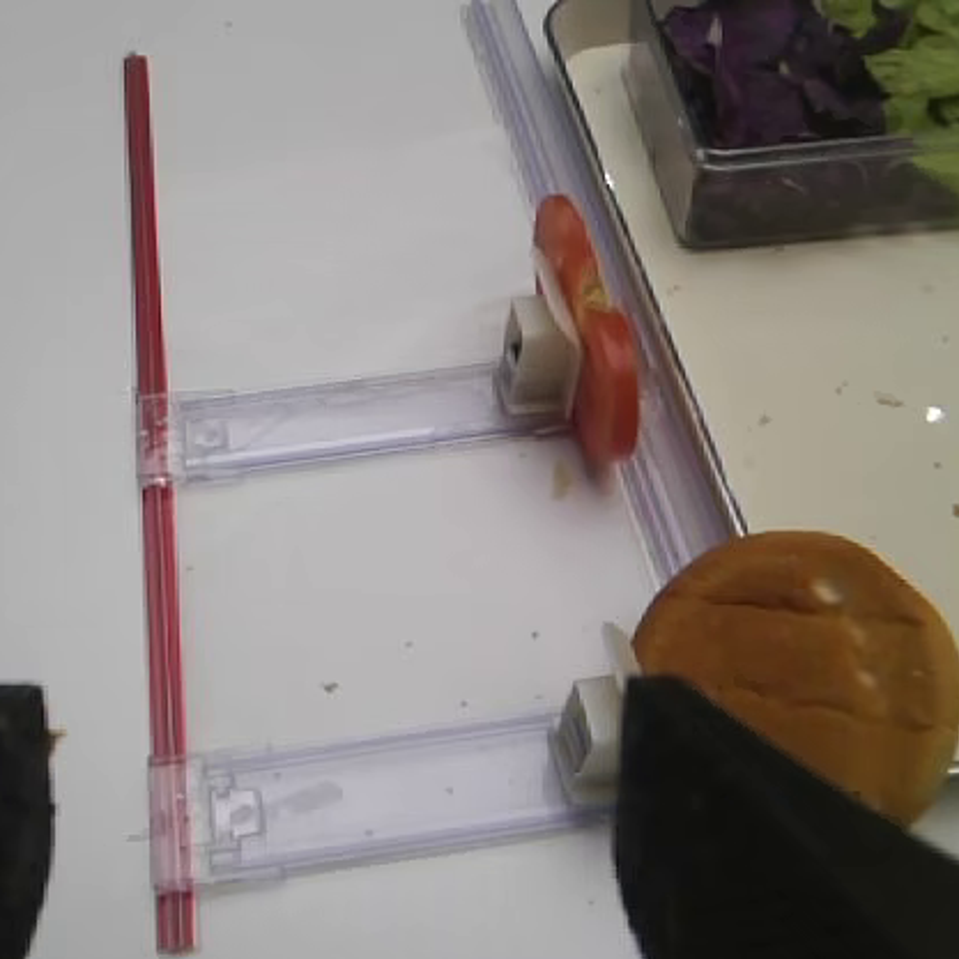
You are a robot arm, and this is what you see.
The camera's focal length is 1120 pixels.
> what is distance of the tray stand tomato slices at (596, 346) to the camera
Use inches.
13.8
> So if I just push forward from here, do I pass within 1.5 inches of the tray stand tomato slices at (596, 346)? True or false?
false
